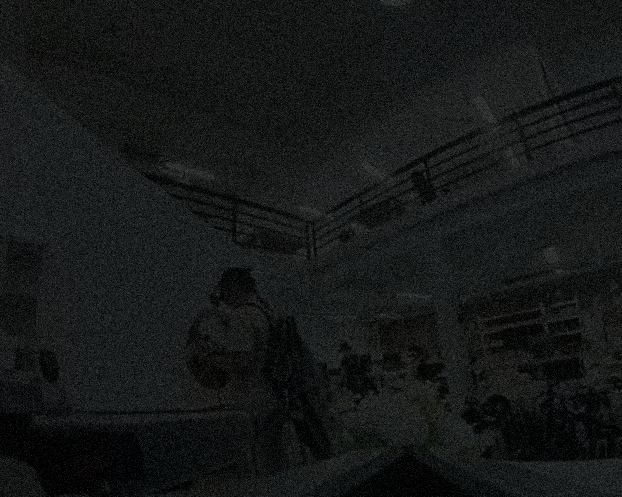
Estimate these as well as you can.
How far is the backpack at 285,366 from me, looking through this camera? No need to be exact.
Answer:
1.5 m.
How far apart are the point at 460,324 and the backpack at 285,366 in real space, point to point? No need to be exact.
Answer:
2.2 m.
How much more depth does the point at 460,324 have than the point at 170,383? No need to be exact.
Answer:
0.9 m.
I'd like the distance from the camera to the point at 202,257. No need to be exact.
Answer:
2.5 m.
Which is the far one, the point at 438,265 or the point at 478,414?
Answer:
The point at 438,265.
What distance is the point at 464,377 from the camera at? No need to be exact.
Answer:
2.4 m.
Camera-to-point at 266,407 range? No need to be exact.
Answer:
1.4 m.
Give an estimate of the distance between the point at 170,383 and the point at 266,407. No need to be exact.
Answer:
0.9 m.
